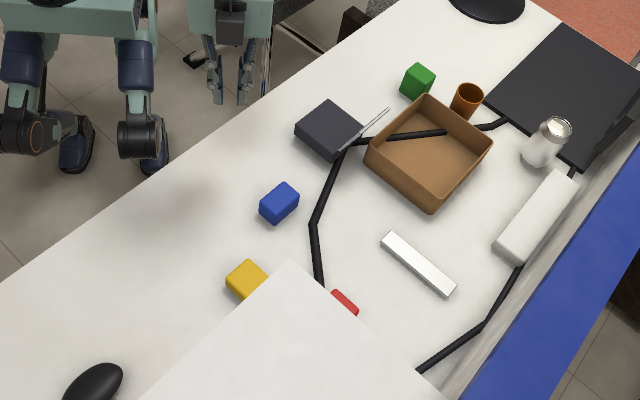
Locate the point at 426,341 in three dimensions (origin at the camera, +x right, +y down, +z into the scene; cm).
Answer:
(16.2, 21.6, 82.2)

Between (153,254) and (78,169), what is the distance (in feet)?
3.414

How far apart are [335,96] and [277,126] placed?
0.459ft

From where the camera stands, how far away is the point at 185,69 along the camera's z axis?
2.018m

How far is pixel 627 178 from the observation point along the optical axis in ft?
2.110

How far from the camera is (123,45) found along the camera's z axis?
52.50 inches

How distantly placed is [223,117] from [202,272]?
118.9cm

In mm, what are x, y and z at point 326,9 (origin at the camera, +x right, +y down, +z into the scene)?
(28, -815, 2308)

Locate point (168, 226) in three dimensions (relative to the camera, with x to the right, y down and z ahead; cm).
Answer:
(-24.0, 4.2, 85.5)

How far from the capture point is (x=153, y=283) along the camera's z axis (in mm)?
804

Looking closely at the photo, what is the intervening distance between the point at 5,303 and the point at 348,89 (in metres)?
0.688

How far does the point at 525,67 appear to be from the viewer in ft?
3.792

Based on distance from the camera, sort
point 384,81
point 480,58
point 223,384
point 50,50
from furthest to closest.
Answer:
point 50,50
point 480,58
point 384,81
point 223,384

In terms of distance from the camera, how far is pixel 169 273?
816mm

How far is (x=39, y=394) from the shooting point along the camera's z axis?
706 mm

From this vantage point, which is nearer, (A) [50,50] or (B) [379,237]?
(B) [379,237]

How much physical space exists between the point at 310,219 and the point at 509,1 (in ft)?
2.520

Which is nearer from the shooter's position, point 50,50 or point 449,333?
point 449,333

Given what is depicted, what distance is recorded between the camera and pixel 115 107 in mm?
1881

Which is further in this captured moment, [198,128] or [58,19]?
[198,128]

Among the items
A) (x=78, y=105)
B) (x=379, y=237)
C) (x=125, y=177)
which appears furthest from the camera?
(x=78, y=105)

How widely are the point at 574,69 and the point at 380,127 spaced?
1.599 ft

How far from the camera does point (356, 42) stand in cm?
113.5
